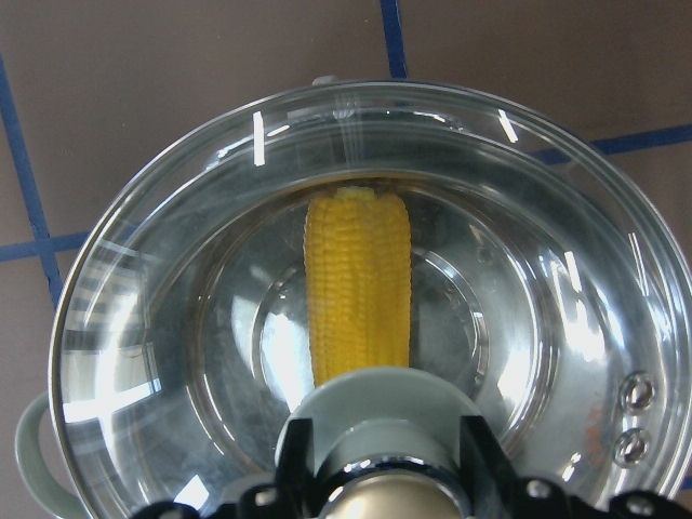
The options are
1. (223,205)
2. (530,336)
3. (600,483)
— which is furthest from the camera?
(530,336)

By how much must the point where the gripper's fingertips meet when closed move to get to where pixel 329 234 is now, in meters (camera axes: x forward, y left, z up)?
(0.064, 0.021, 0.070)

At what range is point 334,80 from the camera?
0.982 ft

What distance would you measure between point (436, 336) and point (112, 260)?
0.179 m

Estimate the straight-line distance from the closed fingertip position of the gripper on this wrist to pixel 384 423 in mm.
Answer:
6

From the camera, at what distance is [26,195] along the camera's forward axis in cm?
31.5

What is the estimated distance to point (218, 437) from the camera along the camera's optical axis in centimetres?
26.5

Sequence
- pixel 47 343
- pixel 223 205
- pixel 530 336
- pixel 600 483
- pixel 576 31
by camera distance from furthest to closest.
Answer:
1. pixel 47 343
2. pixel 576 31
3. pixel 530 336
4. pixel 600 483
5. pixel 223 205

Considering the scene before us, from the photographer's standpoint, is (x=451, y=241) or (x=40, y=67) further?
(x=40, y=67)

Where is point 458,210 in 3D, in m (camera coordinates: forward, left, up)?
(0.261, -0.056, 0.024)

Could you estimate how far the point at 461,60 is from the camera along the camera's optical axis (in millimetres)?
297

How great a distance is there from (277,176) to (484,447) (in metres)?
0.119

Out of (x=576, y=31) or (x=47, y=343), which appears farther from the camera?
(x=47, y=343)

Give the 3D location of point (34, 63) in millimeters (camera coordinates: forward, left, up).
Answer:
(300, 192, 117)

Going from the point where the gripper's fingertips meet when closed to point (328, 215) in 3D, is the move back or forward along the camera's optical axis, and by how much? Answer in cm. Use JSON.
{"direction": "forward", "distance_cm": 6.4}

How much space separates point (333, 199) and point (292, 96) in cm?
5.1

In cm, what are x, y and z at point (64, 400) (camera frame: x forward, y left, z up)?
(18.9, 11.0, -5.5)

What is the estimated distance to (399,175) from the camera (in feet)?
0.658

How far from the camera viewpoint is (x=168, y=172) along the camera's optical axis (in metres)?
0.184

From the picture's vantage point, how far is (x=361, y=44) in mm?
296

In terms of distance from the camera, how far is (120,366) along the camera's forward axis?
20.6 centimetres

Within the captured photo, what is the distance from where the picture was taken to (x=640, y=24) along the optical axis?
29.2cm

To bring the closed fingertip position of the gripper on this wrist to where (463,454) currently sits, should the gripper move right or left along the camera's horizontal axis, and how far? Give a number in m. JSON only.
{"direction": "right", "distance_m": 0.023}

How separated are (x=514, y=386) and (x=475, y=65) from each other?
0.188 meters

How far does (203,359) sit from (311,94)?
151mm

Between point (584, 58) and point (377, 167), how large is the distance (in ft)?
0.595
